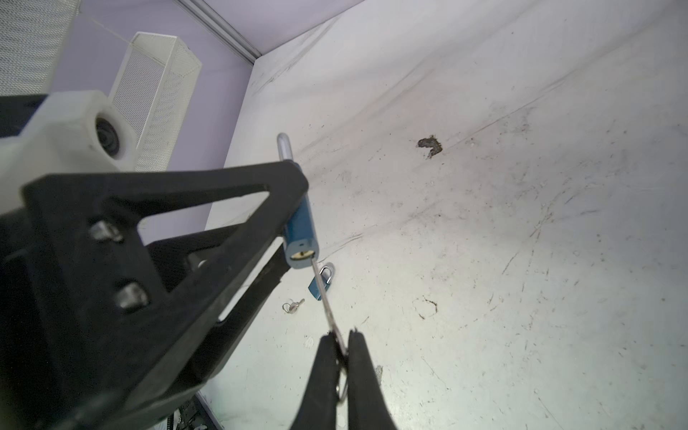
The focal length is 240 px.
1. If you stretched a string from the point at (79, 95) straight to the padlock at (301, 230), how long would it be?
122 mm
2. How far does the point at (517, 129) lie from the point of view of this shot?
234 mm
